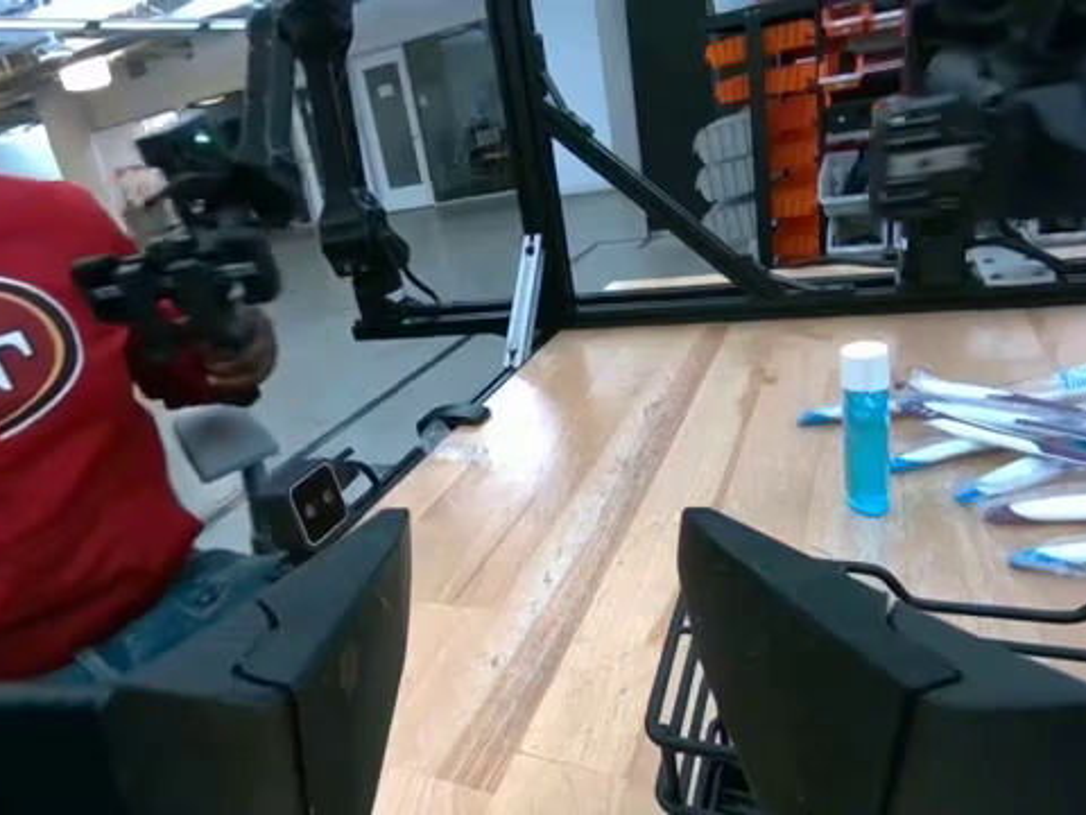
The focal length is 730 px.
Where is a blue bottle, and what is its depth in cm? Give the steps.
Pixel: (865, 354)
Opposite edges: (865, 342), (865, 515)
Apparent span = 515 − 342 = 173 px
Actual span ≈ 9.3 cm
Distance from the camera = focal length × actual span ÷ apparent span = 730 × 9.3 ÷ 173 = 39.2 cm
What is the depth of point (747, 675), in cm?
8.4
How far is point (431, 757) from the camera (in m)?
0.298
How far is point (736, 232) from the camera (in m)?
2.680
